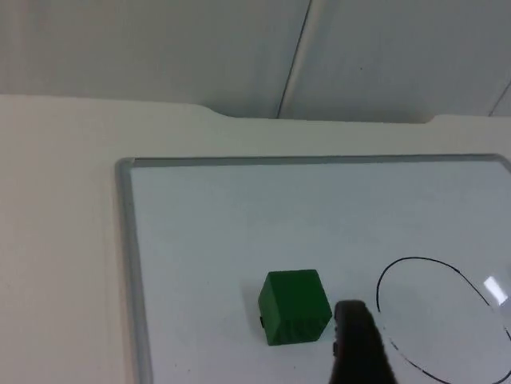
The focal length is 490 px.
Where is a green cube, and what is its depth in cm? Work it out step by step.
Pixel: (295, 310)
Opposite edges: (291, 270), (298, 343)
Size in the image = sqrt((298 - 291)^2 + (343 - 270)^2) = 73 px
Physical size: about 6.8 cm
Distance = focal length * physical size / size in the image = 490 * 6.8 / 73 = 45.6 cm
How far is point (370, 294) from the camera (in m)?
0.524
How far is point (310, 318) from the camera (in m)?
0.425
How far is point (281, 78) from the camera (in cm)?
73.0
